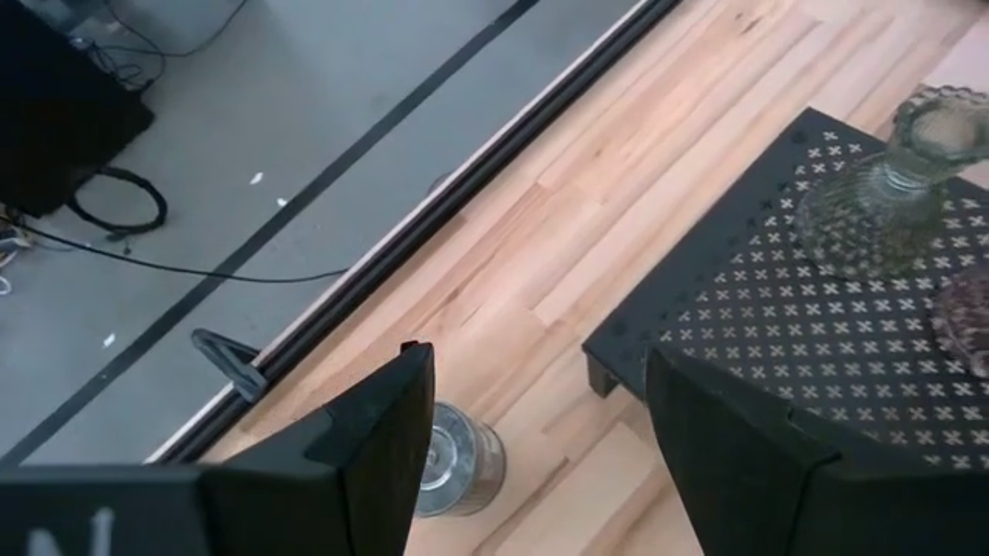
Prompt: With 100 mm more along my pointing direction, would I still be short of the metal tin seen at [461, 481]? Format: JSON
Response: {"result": true}

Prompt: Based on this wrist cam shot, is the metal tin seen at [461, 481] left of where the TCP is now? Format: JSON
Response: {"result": true}

